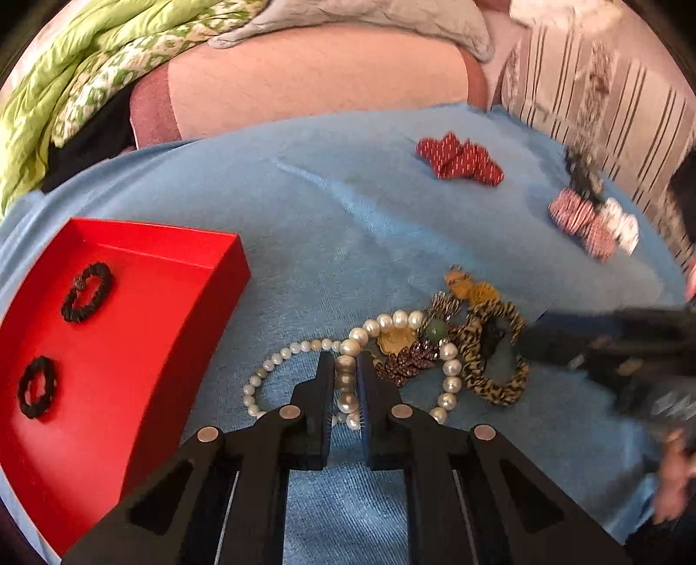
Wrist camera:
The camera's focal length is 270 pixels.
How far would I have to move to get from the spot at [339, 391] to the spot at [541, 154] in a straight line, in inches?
20.7 in.

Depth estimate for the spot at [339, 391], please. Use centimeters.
11.6 cm.

